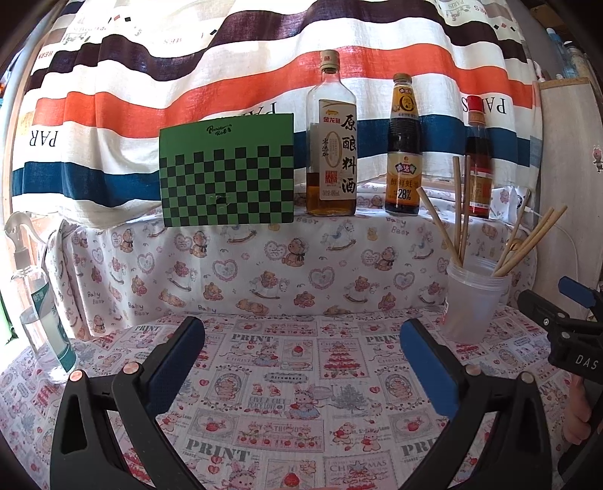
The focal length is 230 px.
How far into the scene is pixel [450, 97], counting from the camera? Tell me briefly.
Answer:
About 25.9cm.
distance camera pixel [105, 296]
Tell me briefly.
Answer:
32.2cm.
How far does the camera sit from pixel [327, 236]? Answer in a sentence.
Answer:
The camera is 30.5cm from pixel [327, 236].
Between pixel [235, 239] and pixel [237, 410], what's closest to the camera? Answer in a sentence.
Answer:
It looks like pixel [237, 410] is nearer.
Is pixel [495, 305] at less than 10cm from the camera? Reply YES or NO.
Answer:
NO
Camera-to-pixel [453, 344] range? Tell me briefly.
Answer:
24.7cm or so.
